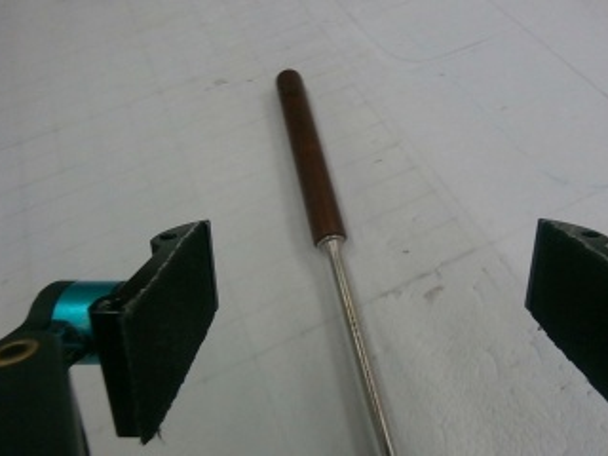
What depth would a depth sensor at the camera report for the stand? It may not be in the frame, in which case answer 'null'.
null
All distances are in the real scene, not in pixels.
The point at x=413, y=213 is how far from the point at x=270, y=192?
7.9 cm
Calculate the distance from the point at x=491, y=312 to the point at x=259, y=411.
11.1 cm
Estimate depth: the thicker wooden handle. It may not be in the frame, in which case answer 'null'.
22.6 cm
